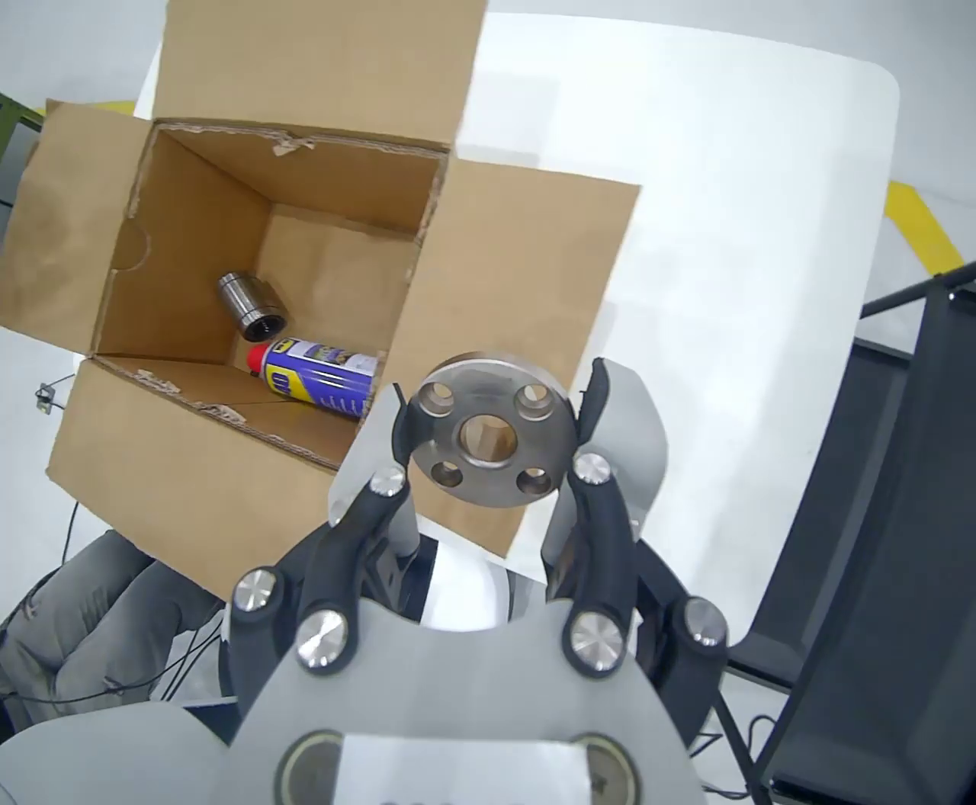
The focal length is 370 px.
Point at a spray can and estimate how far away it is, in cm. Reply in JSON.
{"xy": [313, 373], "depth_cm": 36.5}
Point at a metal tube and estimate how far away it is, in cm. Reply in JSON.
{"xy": [259, 319], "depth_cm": 40.8}
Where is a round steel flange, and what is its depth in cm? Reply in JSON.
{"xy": [499, 445], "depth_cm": 12.2}
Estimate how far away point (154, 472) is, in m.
0.29
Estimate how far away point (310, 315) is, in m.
0.44
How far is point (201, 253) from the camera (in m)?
0.40
